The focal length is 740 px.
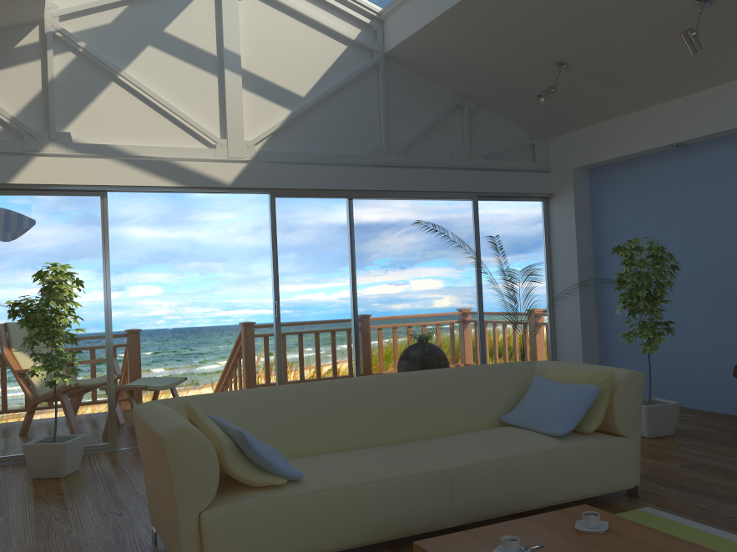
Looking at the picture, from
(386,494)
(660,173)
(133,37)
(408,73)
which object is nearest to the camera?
(386,494)

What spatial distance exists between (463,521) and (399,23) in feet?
14.9

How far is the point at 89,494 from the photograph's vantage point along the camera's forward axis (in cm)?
439

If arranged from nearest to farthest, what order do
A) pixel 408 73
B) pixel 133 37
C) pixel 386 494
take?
pixel 386 494, pixel 133 37, pixel 408 73

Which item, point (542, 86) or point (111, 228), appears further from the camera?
point (111, 228)

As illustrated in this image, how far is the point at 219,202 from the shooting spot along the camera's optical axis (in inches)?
496

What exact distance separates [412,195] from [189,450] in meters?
4.33

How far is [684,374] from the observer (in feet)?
20.4

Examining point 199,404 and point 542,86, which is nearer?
point 199,404

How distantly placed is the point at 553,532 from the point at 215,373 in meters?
10.4

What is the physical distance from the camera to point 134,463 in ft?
17.0

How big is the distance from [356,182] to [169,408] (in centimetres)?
355

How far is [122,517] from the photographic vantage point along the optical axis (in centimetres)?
390

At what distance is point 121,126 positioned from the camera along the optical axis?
18.9 feet

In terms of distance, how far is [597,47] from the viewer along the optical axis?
5.56 meters

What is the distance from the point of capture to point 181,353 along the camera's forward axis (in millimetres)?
12334

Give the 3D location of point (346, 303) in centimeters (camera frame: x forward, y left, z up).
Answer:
(647, 19, -24)

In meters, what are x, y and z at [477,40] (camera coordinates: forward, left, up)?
(5.97, -0.89, 1.92)

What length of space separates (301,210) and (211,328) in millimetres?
6675

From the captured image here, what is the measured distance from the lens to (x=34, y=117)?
5510mm

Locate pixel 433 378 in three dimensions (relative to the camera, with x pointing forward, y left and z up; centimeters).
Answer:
(409, -36, -56)

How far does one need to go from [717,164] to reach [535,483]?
365 centimetres
